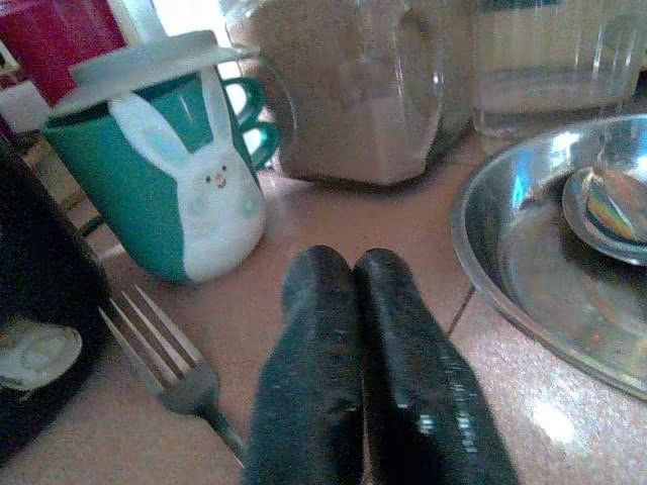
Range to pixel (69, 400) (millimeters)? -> Estimated at 170 millimeters.
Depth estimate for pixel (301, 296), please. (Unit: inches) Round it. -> Close to 3 inches.
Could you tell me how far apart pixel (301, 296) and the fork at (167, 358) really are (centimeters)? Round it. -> Looks like 12 centimeters.
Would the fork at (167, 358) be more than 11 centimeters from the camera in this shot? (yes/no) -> yes
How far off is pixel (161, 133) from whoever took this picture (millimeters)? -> Roughly 159 millimeters.
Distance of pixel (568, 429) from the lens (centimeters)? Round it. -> Depth: 11 centimeters.
